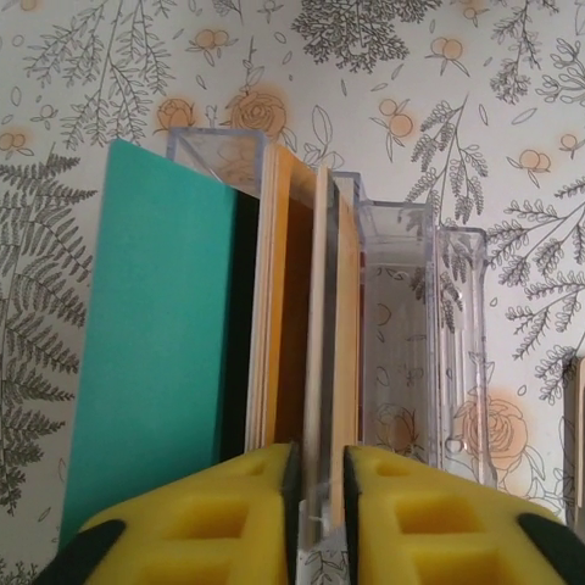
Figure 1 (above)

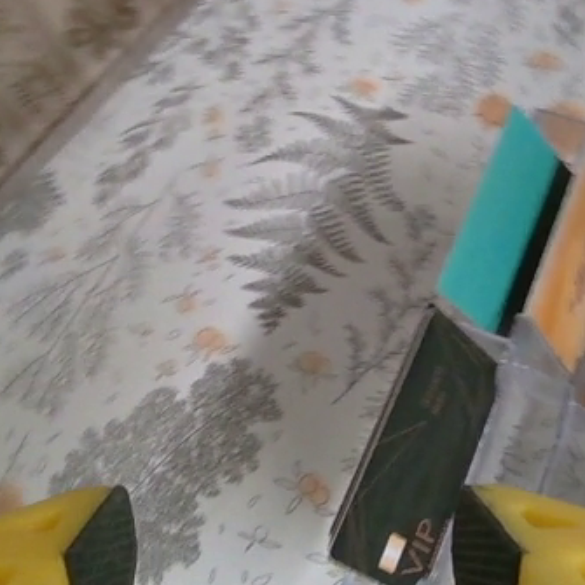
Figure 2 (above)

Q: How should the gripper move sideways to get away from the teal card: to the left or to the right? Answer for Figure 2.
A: Left
